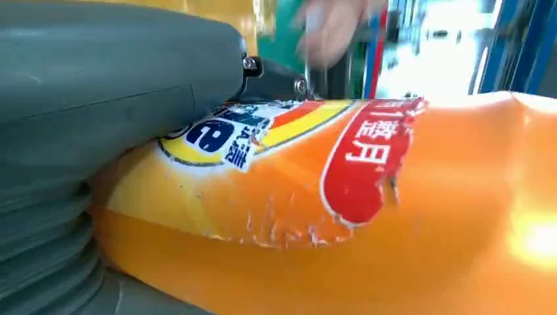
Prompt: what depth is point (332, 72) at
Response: about 93.2 cm

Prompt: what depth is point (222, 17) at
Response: about 42.7 cm

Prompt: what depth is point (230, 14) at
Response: about 44.5 cm

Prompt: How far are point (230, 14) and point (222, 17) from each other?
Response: about 2.5 cm

